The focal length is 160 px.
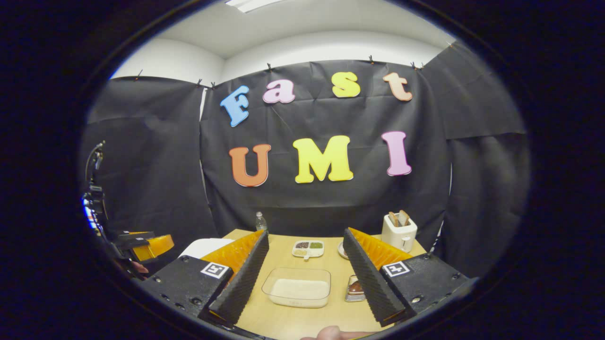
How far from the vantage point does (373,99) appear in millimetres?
826

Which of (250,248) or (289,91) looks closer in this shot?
(250,248)

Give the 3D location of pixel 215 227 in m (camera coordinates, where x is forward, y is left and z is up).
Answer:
(1.018, 0.735, -0.502)

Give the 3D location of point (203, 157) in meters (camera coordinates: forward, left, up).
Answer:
(0.974, 0.784, 0.144)

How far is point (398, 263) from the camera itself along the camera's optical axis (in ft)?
0.207

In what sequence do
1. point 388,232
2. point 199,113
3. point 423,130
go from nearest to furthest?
1. point 388,232
2. point 423,130
3. point 199,113

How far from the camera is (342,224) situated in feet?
2.885

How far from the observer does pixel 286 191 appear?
3.091ft

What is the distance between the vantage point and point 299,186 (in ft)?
3.049

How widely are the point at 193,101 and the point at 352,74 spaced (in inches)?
49.39

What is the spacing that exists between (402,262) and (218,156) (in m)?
1.178

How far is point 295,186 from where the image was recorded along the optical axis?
0.934 meters

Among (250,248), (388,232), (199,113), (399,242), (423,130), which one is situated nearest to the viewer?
(250,248)

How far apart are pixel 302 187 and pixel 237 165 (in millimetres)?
490

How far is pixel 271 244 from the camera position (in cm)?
75.4

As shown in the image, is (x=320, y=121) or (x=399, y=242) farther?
(x=320, y=121)

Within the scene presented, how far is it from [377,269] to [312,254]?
26.65 inches

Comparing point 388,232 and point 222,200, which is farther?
point 222,200

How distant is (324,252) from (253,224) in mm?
565

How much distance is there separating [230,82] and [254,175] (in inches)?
37.14

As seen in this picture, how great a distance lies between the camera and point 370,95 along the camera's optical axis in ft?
2.718

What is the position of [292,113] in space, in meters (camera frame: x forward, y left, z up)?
(0.924, 0.082, 0.451)

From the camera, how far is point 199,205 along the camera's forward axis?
0.894 metres
